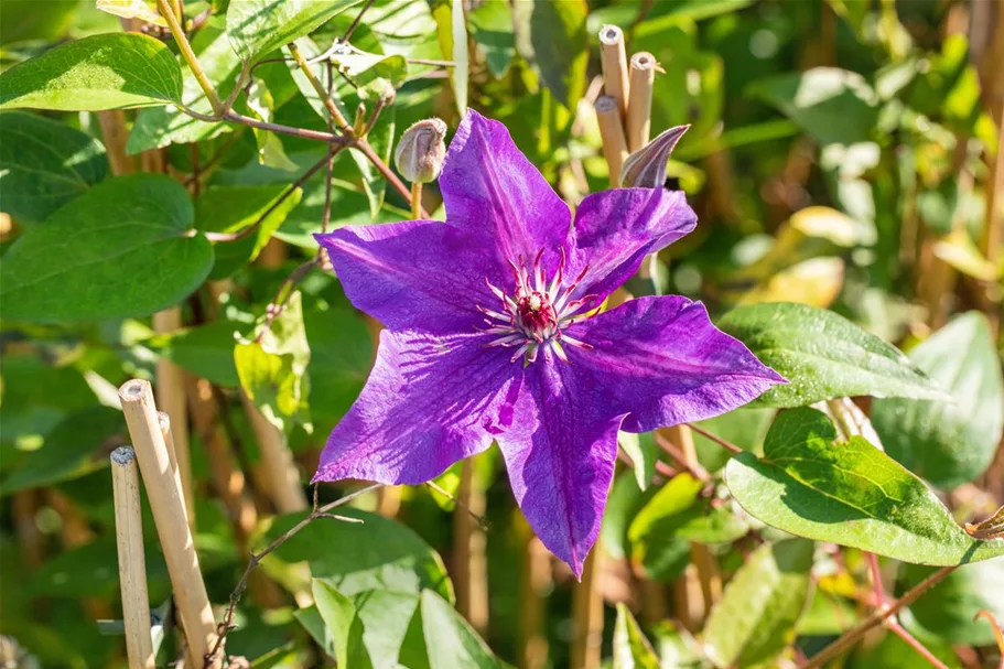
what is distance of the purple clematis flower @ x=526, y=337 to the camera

48.1 centimetres.

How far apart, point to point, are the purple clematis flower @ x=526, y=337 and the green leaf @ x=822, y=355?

8.9 centimetres.

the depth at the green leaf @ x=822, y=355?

48.7 centimetres.

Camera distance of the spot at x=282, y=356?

51.0 centimetres.

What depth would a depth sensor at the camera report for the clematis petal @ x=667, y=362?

45.3 centimetres.

